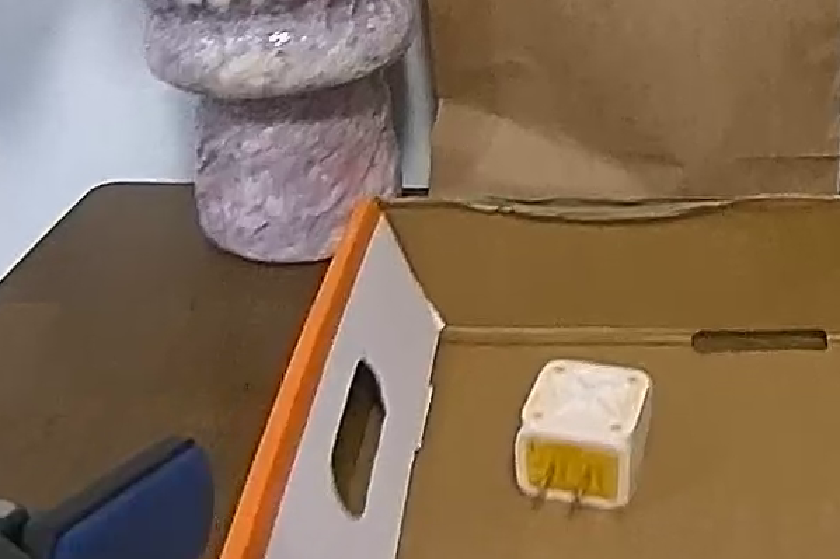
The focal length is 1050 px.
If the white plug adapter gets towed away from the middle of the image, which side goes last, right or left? left
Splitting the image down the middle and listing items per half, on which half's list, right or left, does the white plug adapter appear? right
